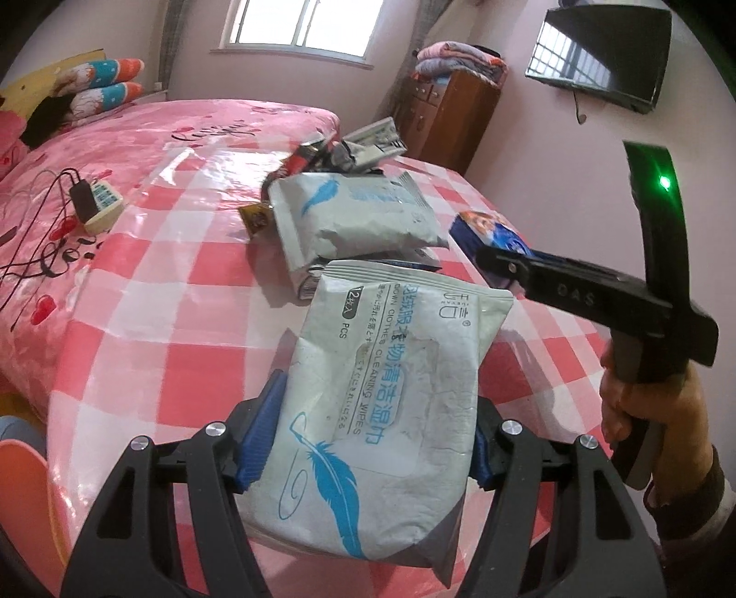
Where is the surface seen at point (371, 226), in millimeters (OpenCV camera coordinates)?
(5, -52, 194)

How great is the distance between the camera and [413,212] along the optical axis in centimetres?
21.8

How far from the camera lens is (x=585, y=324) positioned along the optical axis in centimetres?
30.6

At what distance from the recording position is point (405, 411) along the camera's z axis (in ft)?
0.274

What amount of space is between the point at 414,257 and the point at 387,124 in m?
0.120

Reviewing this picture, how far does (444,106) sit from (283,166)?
1448 mm

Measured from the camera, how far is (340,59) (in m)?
1.787

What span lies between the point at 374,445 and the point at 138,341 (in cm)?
16.7

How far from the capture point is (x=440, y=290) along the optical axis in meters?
0.107

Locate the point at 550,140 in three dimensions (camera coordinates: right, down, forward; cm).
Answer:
(73.6, -63.1, 79.9)

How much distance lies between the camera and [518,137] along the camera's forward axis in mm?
1005

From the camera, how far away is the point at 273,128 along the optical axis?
2.686 feet

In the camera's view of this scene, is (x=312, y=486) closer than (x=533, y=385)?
Yes

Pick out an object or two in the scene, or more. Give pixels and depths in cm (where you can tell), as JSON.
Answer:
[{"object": "wall screen", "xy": [603, 55]}, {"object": "wooden cabinet", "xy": [446, 115], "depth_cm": 125.7}, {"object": "pink bed", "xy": [138, 129]}, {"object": "checked table", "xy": [175, 322], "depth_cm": 16.3}, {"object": "tissue pack", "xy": [488, 230], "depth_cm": 19.7}]

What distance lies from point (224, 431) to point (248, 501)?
0.030 meters

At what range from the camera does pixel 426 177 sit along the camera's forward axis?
1.620 ft

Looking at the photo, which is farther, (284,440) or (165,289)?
(165,289)

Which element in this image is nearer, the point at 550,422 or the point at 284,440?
the point at 284,440
